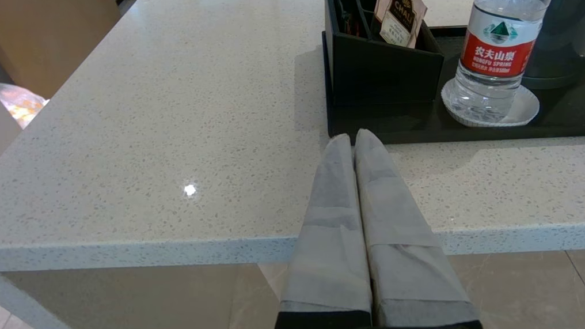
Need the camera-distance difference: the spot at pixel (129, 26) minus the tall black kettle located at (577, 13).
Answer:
10.9 in
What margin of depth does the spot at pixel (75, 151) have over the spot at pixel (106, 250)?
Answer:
3.4 in
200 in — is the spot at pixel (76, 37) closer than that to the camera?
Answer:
yep
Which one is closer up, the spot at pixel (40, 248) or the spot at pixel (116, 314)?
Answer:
the spot at pixel (40, 248)
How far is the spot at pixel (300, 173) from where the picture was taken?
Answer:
14.2 in
